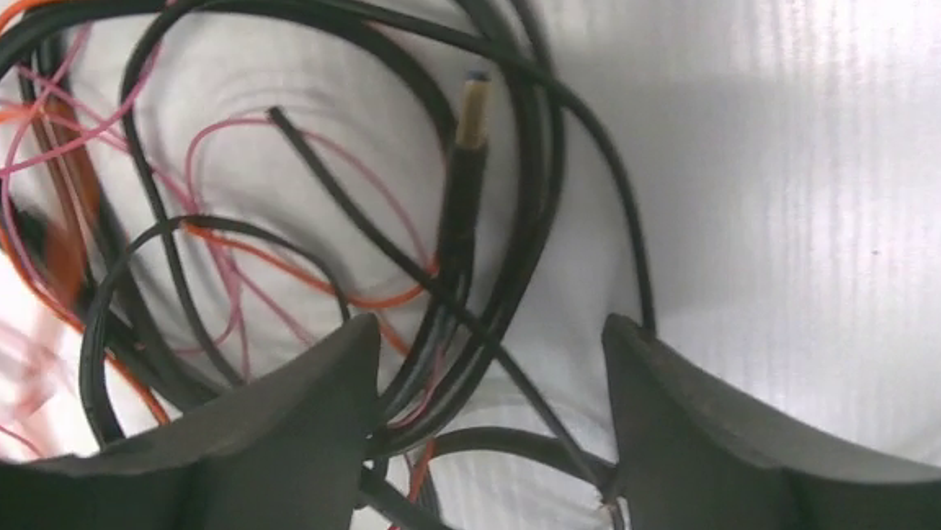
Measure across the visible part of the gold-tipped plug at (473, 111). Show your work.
Physical span ≈ 1.5 cm
Edges: (470, 149), (476, 76)
Span in pixels = √((476 - 470)² + (149 - 76)²) = 73 px
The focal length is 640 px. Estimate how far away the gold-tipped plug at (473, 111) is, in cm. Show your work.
Distance from the camera = focal length · physical span / span in pixels = 640 · 1.5 / 73 = 13.2 cm
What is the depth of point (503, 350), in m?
0.16
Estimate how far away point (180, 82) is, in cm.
15.4
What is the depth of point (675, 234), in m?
0.14
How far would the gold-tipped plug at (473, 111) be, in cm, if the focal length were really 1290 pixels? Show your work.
Distance from the camera = focal length · physical span / span in pixels = 1290 · 1.5 / 73 = 26.5 cm
